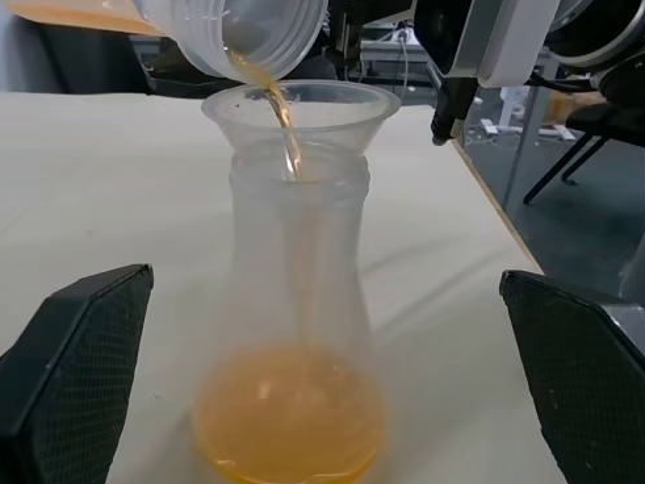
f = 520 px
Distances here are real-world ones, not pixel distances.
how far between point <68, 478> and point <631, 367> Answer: 2.8 inches
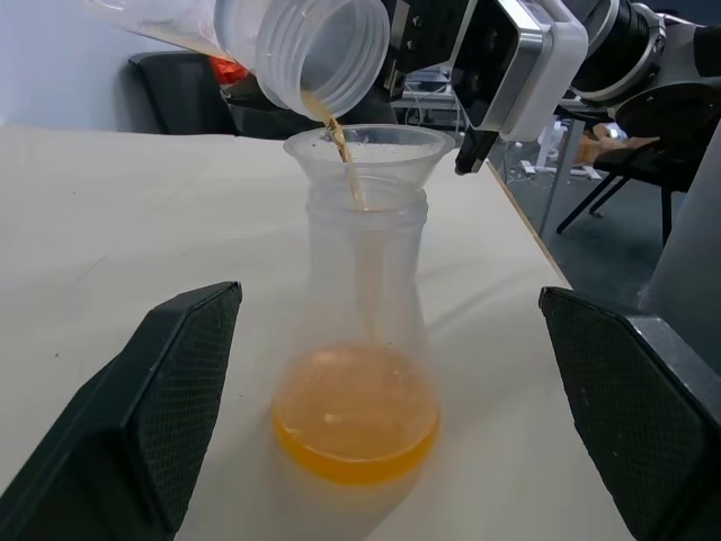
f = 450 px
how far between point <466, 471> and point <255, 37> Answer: 7.8 inches
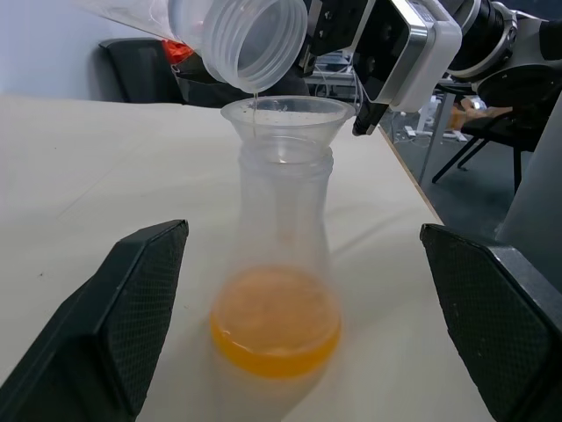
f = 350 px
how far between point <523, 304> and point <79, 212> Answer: 14.1 inches
